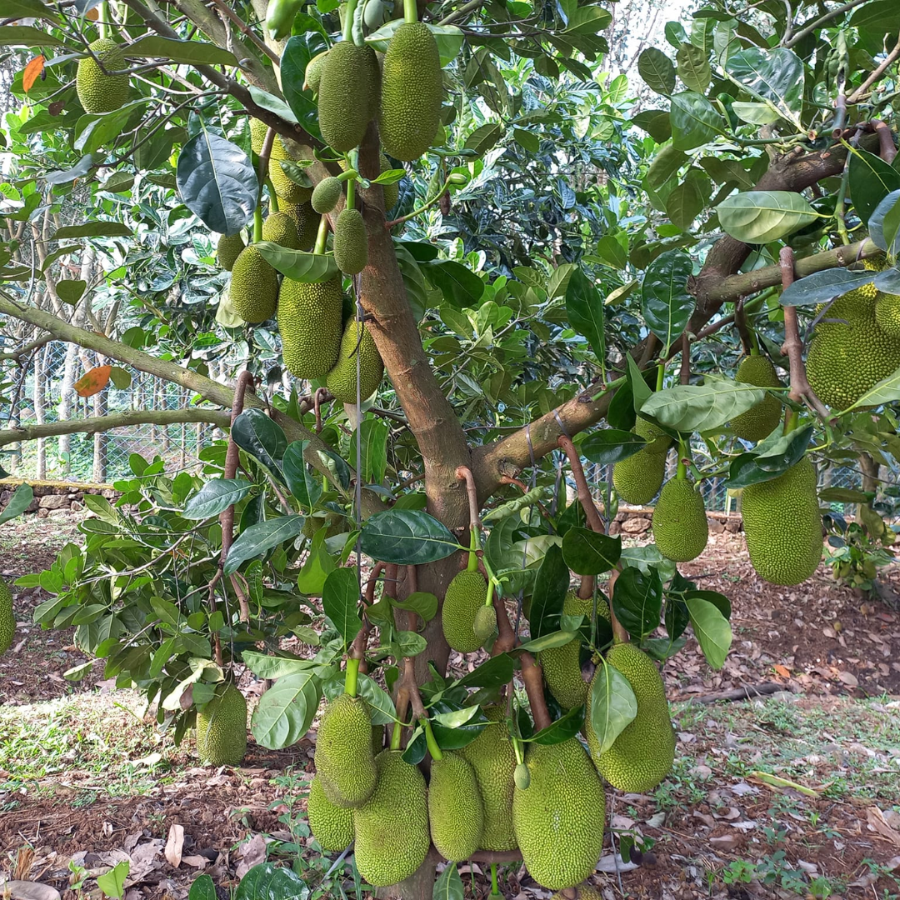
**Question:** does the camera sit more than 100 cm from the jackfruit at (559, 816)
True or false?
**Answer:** true

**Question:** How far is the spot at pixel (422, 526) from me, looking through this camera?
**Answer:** From where the picture was taken, the spot at pixel (422, 526) is about 257 cm away.

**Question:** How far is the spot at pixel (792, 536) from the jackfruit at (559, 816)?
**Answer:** The distance separating the spot at pixel (792, 536) and the jackfruit at (559, 816) is roughly 86 cm.

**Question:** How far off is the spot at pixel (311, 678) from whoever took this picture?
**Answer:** The spot at pixel (311, 678) has a depth from the camera of 249 cm.

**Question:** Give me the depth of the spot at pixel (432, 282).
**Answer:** The spot at pixel (432, 282) has a depth from the camera of 310 cm.

